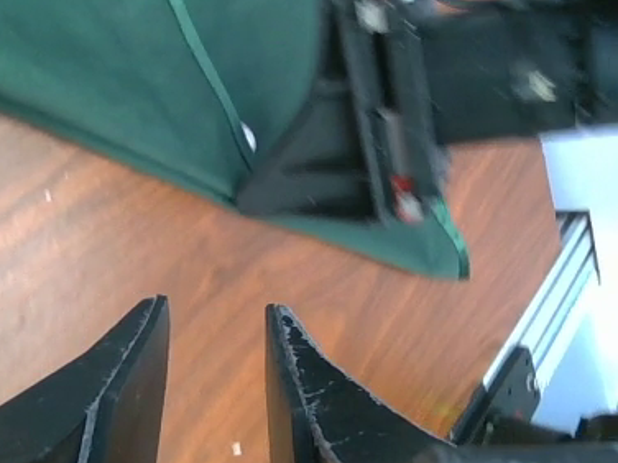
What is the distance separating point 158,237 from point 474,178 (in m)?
0.317

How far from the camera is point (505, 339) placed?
60.0cm

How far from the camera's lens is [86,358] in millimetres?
101

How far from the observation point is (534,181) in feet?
2.075

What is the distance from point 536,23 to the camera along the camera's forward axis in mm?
235

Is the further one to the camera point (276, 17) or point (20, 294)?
point (276, 17)

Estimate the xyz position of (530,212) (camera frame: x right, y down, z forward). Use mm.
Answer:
(208, -18, 625)

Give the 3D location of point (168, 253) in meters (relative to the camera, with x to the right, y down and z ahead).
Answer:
(-0.068, 0.011, 0.306)

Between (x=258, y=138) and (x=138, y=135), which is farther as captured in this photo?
(x=258, y=138)

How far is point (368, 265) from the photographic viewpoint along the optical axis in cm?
43.4

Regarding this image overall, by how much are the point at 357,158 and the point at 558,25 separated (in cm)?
9.1

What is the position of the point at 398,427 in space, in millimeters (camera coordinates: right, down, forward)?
(11, 24, 80)

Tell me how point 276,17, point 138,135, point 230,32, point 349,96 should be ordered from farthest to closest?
point 276,17, point 230,32, point 138,135, point 349,96

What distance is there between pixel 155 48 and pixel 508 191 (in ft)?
1.285

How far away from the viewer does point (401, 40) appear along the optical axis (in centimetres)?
23.2

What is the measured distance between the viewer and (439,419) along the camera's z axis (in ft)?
1.697

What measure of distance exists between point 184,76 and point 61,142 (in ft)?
0.237

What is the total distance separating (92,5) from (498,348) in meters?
0.462

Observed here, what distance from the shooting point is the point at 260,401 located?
0.362m

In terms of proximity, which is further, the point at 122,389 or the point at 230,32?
the point at 230,32

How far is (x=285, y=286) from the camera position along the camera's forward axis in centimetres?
37.1

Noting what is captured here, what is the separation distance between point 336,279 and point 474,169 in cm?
19.3

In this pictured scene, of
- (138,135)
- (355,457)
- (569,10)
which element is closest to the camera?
(355,457)
